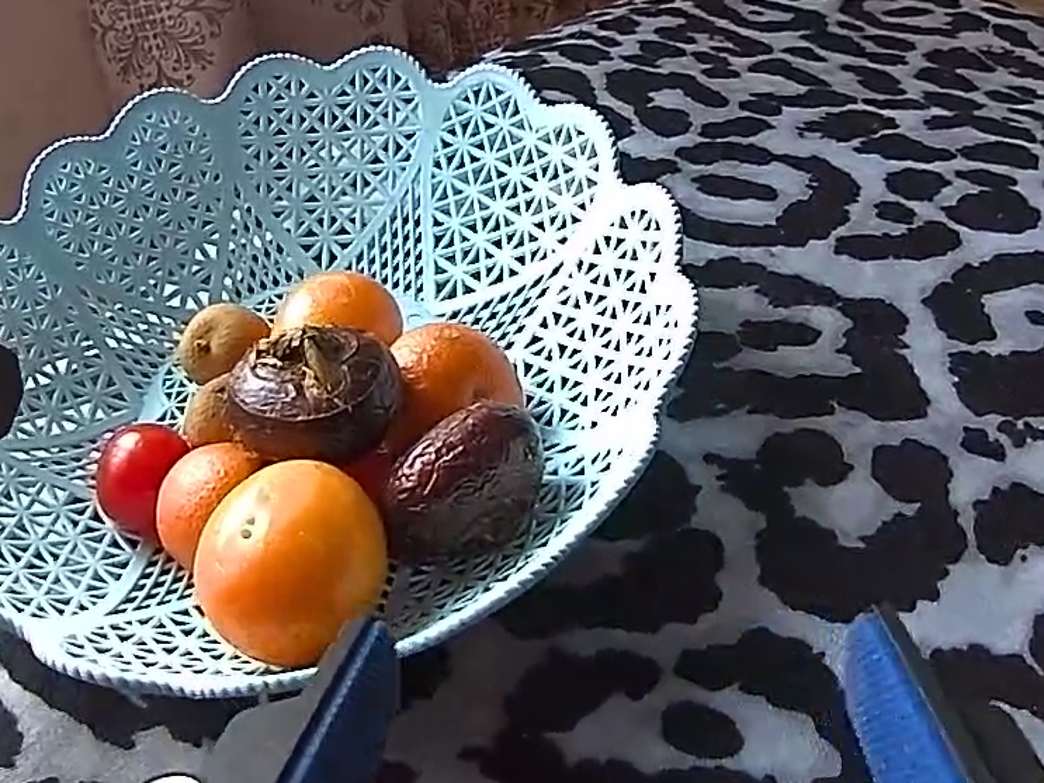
Q1. How wide should I open the fingers to get around the dark fruit near (461, 491), in cm?
A1. roughly 3 cm

Q2. Give an estimate of the distance between the large round orange near (290, 561) and the glossy red cherry tomato near (141, 453). Answer in cm.
A2. roughly 8 cm

Q3. Estimate the camera's range to the dark fruit near (461, 491). Answer in cm.
A3. roughly 18 cm

